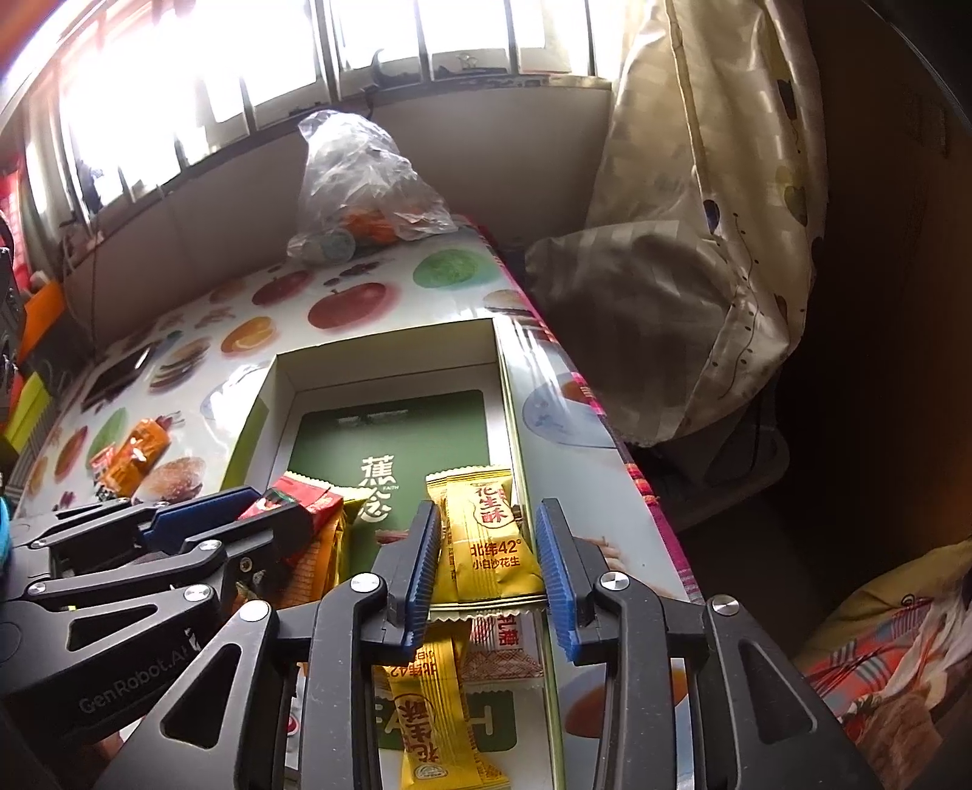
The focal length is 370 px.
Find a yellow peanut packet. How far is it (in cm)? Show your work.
Position in the image: (494, 563)
Opposite edges: (449, 543), (517, 525)
Apparent size = √((517 - 449)² + (543 - 525)²) = 70 px
Physical size ≈ 2.2 cm
Depth = focal length · physical size / apparent size = 370 · 2.2 / 70 = 11.6 cm
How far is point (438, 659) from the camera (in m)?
0.10
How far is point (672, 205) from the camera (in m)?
0.45
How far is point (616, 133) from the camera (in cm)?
43.4
